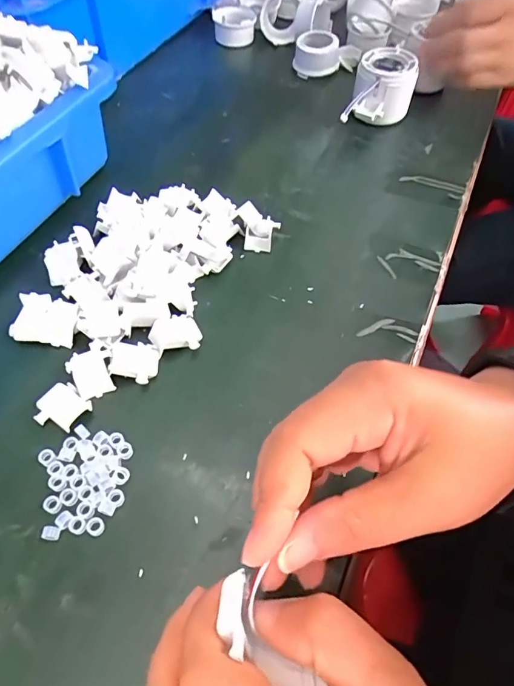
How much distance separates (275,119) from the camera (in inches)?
18.91

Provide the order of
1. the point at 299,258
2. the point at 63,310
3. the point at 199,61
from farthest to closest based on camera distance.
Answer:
1. the point at 199,61
2. the point at 299,258
3. the point at 63,310

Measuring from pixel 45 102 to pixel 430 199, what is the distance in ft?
1.062

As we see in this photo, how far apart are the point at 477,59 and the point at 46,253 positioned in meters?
0.440

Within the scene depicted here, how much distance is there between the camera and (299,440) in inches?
6.37

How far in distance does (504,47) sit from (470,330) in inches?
35.59

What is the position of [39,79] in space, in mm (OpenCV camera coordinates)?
(-155, -186, 326)

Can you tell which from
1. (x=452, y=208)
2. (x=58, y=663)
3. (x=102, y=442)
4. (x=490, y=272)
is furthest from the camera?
(x=490, y=272)

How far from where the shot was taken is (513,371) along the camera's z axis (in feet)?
0.740

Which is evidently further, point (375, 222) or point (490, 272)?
point (490, 272)

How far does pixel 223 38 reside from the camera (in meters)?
0.562

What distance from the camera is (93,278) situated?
33.4cm

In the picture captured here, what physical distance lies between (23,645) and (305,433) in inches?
7.03

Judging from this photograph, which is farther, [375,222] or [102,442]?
[375,222]

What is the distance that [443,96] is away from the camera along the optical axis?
0.506 m

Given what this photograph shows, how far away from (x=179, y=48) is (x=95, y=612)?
592 millimetres

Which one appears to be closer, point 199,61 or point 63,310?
point 63,310

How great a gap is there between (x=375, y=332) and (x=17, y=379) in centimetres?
24.4

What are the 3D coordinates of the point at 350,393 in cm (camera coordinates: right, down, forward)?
(3.5, 1.9, 17.3)

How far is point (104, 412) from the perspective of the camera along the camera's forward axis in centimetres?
28.3

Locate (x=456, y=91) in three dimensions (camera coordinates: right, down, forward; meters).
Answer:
(0.203, -0.256, 0.474)

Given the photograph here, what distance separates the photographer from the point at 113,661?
0.696 feet

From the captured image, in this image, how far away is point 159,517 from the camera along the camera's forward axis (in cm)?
25.2
